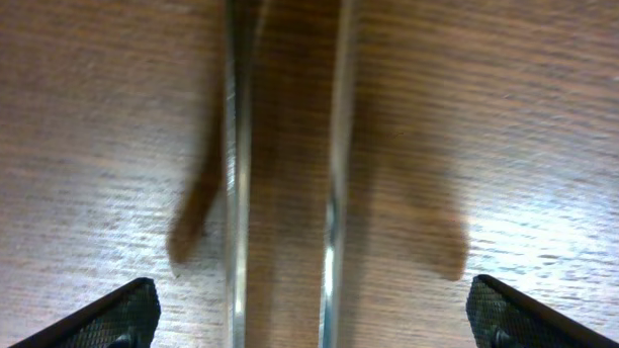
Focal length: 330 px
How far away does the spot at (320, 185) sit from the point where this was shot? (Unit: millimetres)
89 millimetres.
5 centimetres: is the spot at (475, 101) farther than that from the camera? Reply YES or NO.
YES.
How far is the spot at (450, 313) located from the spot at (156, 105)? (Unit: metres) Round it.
0.11 metres
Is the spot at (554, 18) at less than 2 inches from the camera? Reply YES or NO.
NO.
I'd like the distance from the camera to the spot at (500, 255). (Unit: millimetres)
Its depth is about 96 millimetres.
